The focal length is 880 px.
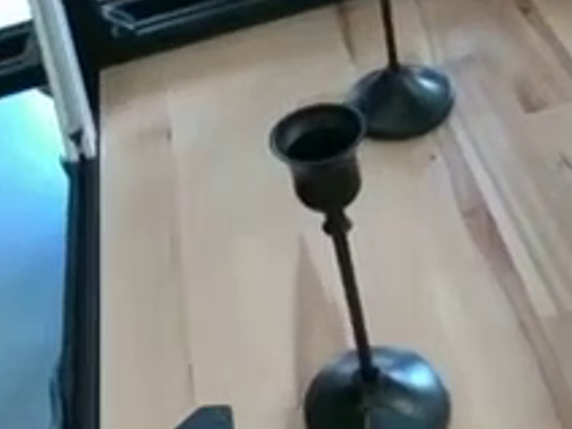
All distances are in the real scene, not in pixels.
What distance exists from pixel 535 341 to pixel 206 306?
0.176 metres

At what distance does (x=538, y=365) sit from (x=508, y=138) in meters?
0.165

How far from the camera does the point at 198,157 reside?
58.3 centimetres

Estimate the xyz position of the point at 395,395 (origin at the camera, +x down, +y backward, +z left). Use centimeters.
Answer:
(8.2, -39.5, -4.9)

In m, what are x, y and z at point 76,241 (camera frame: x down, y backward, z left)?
(0.018, -0.547, 0.133)

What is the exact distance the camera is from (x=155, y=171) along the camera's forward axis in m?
0.583

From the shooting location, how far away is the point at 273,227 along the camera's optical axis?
0.522m

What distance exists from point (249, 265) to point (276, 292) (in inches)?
1.09

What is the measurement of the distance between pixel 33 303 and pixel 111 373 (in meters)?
1.315

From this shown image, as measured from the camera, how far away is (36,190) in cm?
198.1

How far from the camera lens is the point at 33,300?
1.717 metres

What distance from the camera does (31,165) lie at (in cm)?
205.7

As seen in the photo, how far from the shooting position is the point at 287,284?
48.6 centimetres

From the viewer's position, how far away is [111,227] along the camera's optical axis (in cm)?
55.2

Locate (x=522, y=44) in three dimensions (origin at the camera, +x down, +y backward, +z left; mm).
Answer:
(-111, -599, -154)

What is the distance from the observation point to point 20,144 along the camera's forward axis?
7.005 ft
